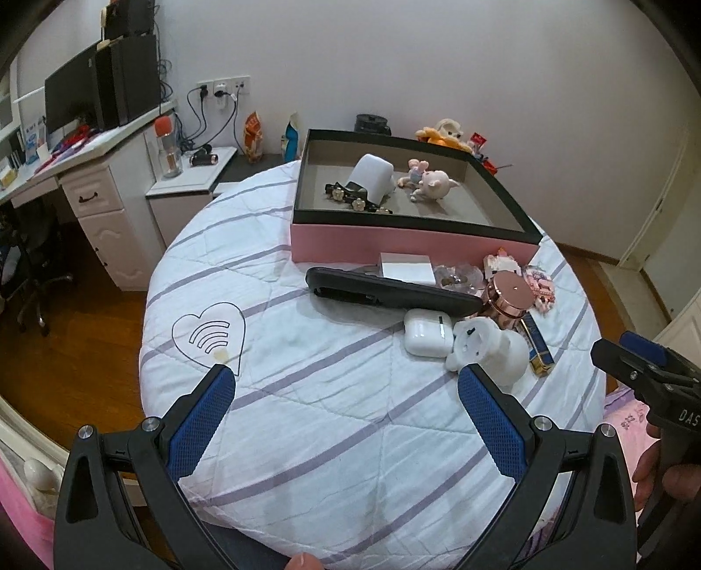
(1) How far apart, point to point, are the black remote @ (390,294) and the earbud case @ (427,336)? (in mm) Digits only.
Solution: 45
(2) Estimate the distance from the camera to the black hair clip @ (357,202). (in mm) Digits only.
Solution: 307
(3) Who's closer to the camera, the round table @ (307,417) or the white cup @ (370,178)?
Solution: round table
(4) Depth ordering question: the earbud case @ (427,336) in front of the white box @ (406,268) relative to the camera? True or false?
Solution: true
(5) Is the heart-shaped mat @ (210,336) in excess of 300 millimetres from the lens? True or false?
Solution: false
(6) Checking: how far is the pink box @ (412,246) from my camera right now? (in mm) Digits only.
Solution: 250
